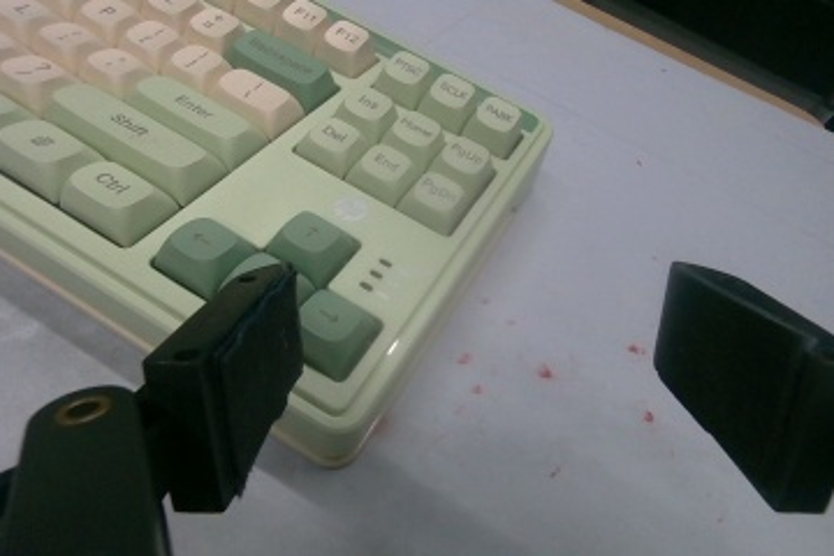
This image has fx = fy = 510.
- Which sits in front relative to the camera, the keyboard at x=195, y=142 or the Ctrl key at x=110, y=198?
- The Ctrl key.
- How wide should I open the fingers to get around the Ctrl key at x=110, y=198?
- 24 millimetres.
